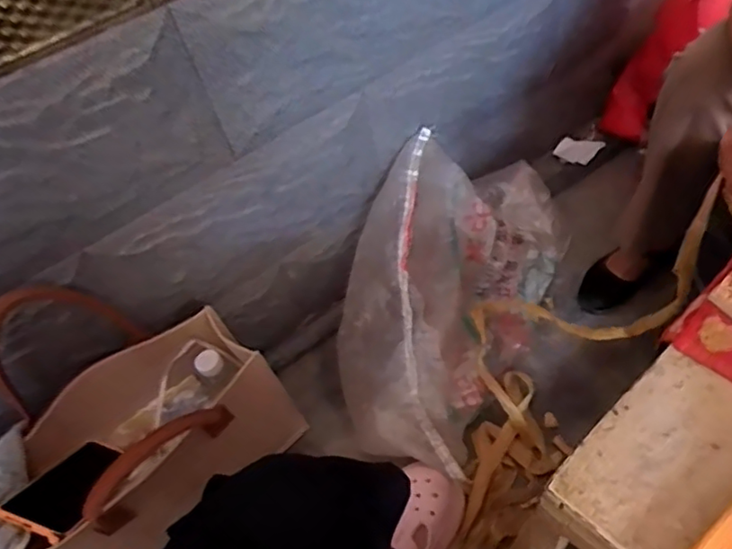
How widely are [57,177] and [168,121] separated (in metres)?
0.12

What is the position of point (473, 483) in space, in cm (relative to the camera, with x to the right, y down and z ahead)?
(15.5, 29.7, 82.1)

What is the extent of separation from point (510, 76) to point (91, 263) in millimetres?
704

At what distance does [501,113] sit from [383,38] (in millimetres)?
343

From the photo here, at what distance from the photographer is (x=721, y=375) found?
0.43 meters

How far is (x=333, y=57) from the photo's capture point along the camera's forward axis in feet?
2.52

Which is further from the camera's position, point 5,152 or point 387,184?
point 387,184

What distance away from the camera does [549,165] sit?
4.055ft

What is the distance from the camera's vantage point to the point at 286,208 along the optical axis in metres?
0.87

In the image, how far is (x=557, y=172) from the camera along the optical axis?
1.21m

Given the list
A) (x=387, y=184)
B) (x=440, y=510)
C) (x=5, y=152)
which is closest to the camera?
(x=5, y=152)

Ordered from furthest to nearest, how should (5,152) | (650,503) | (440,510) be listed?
(440,510)
(5,152)
(650,503)

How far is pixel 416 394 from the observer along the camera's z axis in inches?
31.63

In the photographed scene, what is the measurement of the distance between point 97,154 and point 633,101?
979 millimetres

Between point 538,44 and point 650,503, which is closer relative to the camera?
point 650,503

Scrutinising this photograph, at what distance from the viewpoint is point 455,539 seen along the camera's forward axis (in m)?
0.79

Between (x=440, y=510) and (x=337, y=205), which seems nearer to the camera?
(x=440, y=510)

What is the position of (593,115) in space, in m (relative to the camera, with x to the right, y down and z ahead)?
(0.496, -0.344, 1.255)

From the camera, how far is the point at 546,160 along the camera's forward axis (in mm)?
1231

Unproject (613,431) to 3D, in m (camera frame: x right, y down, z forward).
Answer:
(0.184, 0.116, 0.418)

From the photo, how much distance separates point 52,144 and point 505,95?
70.2cm

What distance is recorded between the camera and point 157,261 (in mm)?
793

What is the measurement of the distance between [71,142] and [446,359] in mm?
524
